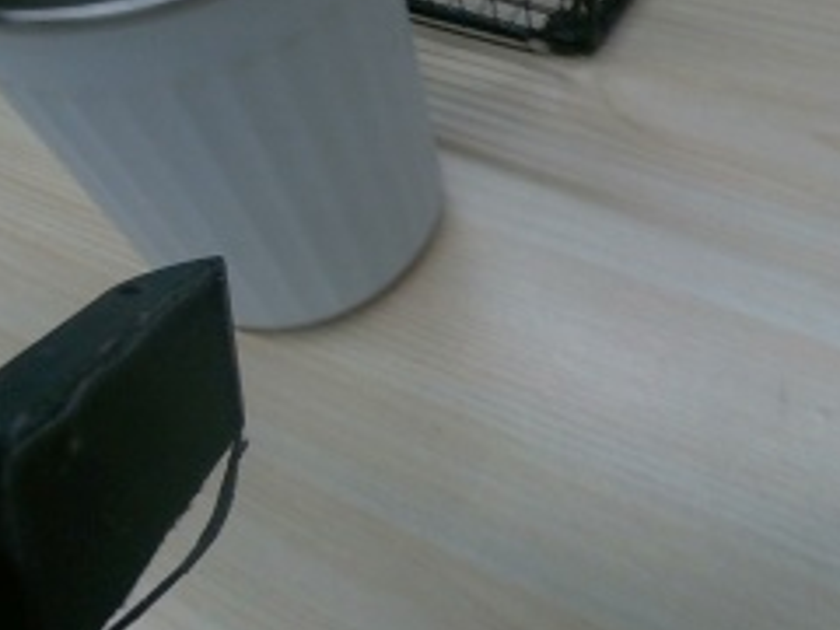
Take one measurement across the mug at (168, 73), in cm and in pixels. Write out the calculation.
Actual span ≈ 7.5 cm
Opposite edges: (12, 107), (406, 23)
Span in pixels = √((406 − 12)² + (107 − 23)²) = 403 px
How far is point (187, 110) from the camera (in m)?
0.135
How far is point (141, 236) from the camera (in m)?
0.167
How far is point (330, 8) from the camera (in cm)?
13.8
